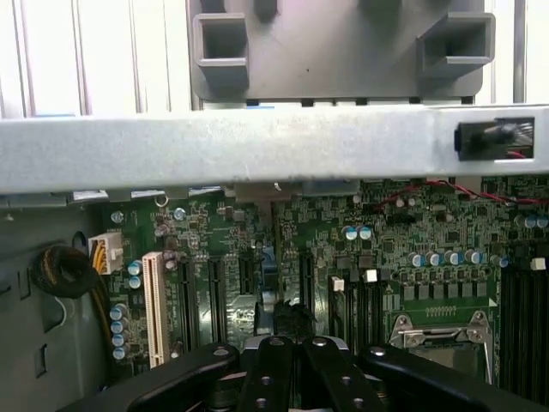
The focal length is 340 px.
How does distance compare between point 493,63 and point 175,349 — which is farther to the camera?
point 493,63

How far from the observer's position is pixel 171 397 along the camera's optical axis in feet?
0.28

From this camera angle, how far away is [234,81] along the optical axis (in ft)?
0.74

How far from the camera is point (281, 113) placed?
77 millimetres

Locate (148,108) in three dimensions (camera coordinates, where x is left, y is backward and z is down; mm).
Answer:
(90, -243, -73)

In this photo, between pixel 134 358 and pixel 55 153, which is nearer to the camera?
pixel 55 153

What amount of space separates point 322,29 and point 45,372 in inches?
10.61

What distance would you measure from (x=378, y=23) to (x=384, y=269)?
6.77 inches

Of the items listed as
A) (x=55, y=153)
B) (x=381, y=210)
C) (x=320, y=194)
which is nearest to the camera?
(x=55, y=153)

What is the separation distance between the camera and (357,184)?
0.12 metres

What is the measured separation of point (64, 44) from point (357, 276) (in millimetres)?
260

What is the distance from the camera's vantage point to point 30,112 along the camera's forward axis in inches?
9.40

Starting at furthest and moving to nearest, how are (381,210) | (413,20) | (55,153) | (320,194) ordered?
1. (413,20)
2. (381,210)
3. (320,194)
4. (55,153)

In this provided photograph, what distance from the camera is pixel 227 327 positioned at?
23.4 centimetres

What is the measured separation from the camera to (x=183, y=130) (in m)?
0.08

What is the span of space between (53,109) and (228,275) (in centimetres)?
17.3

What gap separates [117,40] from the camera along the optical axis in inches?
9.41

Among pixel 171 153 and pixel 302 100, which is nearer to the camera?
pixel 171 153

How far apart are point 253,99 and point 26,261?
0.552ft

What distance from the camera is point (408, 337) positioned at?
0.772 ft

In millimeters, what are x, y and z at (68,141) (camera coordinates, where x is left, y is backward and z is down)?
(46, -75, -15)

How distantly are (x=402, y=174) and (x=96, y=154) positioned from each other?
0.232 feet

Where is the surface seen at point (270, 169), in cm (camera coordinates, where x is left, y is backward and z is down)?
(0.1, -7.8, -0.9)
